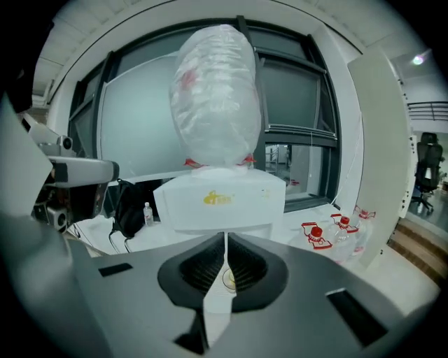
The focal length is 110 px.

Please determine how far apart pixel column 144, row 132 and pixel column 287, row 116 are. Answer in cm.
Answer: 133 centimeters.
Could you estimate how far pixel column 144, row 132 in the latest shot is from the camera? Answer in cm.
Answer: 78 centimeters.
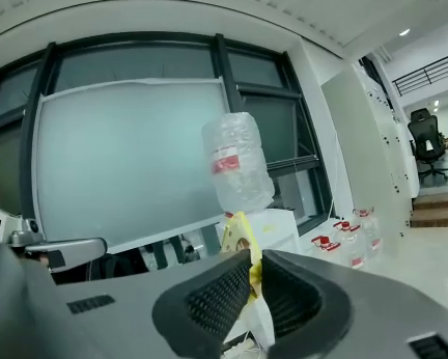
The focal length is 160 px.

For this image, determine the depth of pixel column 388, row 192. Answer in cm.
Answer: 95 centimeters.
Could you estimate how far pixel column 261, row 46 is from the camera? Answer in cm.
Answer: 161 centimeters.
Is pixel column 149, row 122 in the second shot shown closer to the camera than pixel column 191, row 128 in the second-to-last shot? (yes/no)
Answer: No.
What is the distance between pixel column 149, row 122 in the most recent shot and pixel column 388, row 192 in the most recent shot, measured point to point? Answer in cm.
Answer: 215 centimeters.
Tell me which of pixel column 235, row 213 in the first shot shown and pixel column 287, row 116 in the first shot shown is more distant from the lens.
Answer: Pixel column 287, row 116 in the first shot shown.
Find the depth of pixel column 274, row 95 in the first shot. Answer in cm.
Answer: 77 centimeters.
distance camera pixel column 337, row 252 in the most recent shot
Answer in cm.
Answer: 81 centimeters.
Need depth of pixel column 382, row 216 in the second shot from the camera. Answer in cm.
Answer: 103 centimeters.
